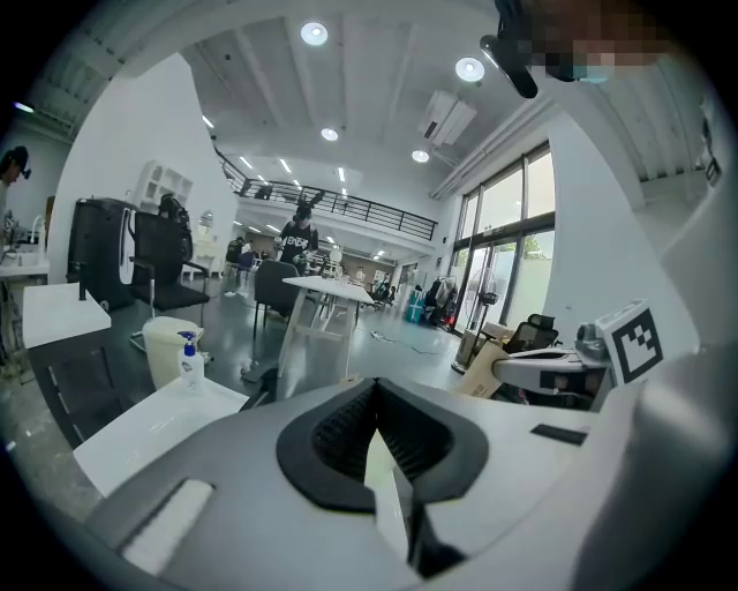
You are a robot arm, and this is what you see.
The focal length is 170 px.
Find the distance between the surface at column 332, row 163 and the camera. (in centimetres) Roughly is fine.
531cm
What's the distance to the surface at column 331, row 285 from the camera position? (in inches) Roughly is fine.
52in
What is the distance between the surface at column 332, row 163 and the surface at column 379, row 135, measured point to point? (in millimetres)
1903mm
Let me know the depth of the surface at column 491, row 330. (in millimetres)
2536mm
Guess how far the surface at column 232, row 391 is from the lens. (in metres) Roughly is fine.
0.36m
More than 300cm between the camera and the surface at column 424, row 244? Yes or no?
Yes
